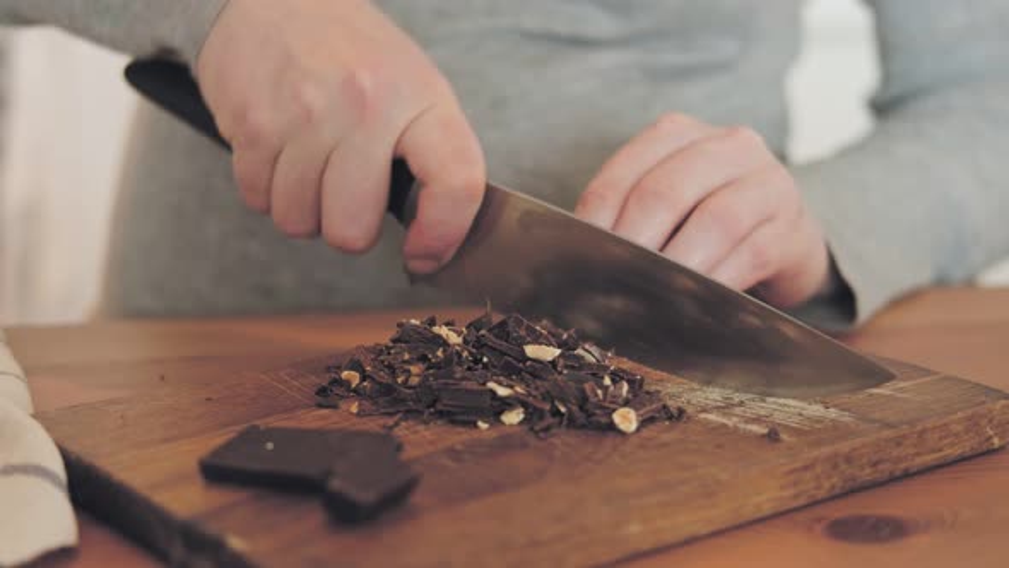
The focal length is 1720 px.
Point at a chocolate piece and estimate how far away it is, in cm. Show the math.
Pixel: (318, 467)
Edges: (204, 457), (418, 479)
Size in pixels = √((418 - 204)² + (479 - 457)²) = 215 px
True size ≈ 6.5 cm
Depth = focal length × true size / size in pixels = 1720 × 6.5 / 215 = 52.0 cm
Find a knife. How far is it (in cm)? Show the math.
Pixel: (599, 286)
Edges: (127, 76), (876, 384)
Size in pixels = √((876 - 127)² + (384 - 76)²) = 810 px
True size ≈ 30.6 cm
Depth = focal length × true size / size in pixels = 1720 × 30.6 / 810 = 65.0 cm
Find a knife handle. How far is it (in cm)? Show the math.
Pixel: (200, 118)
Edges: (129, 71), (409, 201)
Size in pixels = √((409 - 129)² + (201 - 71)²) = 309 px
True size ≈ 12.9 cm
Depth = focal length × true size / size in pixels = 1720 × 12.9 / 309 = 71.8 cm
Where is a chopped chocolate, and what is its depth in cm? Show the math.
Pixel: (495, 377)
Edges: (330, 366), (679, 411)
Size in pixels = √((679 - 330)² + (411 - 366)²) = 352 px
True size ≈ 12.4 cm
Depth = focal length × true size / size in pixels = 1720 × 12.4 / 352 = 60.6 cm
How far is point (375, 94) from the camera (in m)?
0.635
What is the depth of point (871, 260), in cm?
80.8
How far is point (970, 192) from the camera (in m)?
0.875
